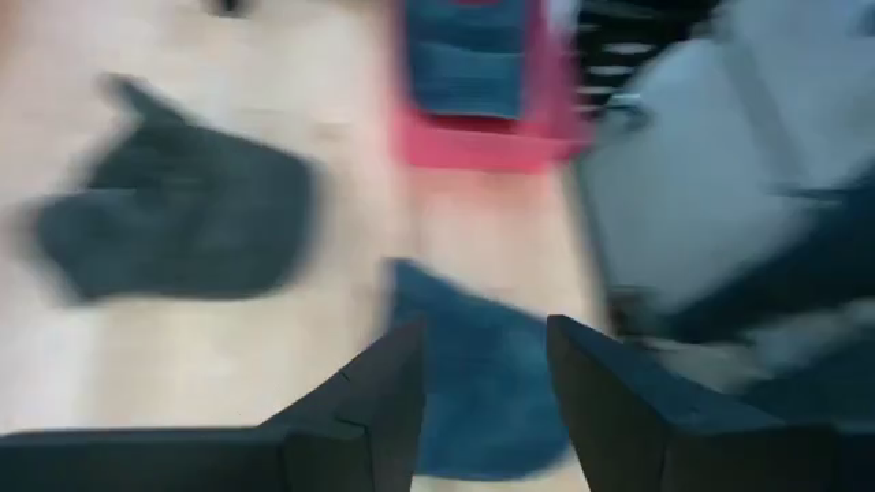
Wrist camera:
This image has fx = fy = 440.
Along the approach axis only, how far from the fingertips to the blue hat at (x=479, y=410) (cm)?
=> Looks like 16 centimeters.
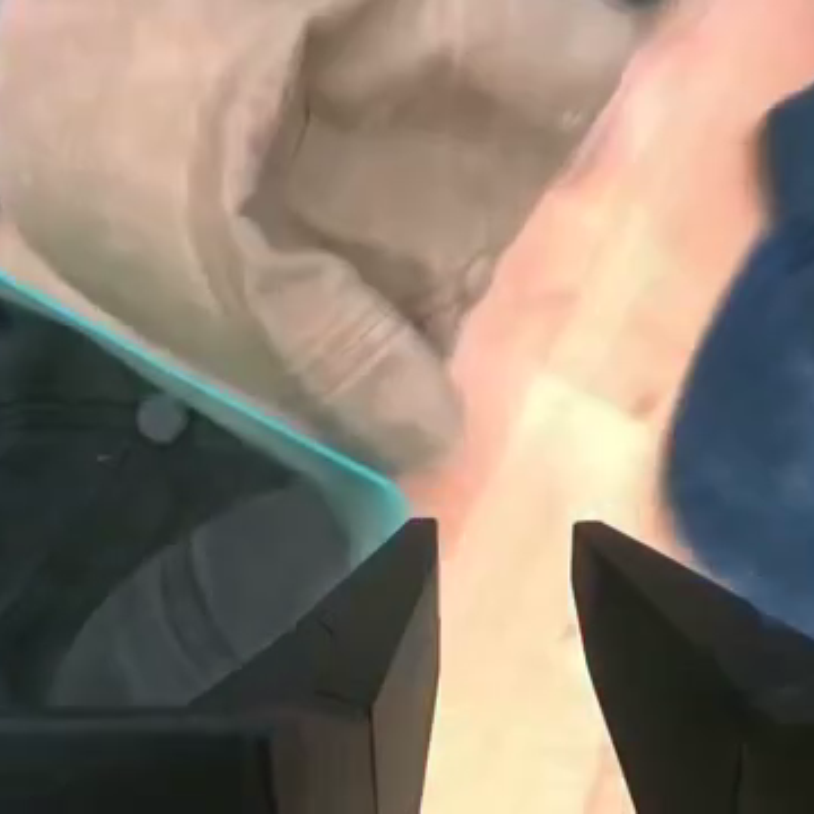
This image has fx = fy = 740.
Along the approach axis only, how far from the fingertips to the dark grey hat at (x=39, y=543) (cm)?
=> Looks like 10 centimeters.
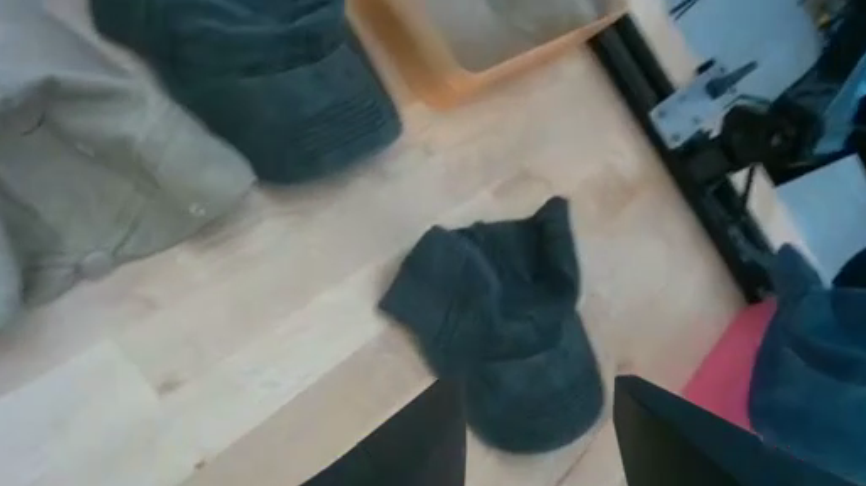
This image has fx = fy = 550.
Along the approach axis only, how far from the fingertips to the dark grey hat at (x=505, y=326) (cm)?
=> Looks like 27 centimeters.
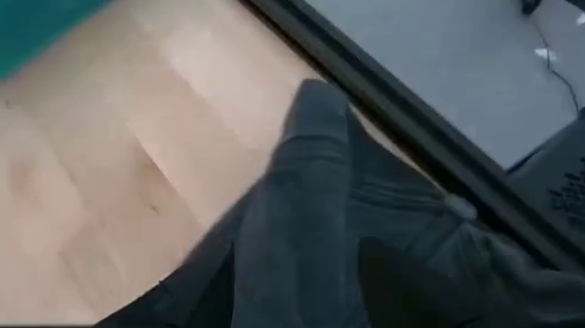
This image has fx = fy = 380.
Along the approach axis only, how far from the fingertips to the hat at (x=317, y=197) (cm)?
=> Looks like 5 centimeters.
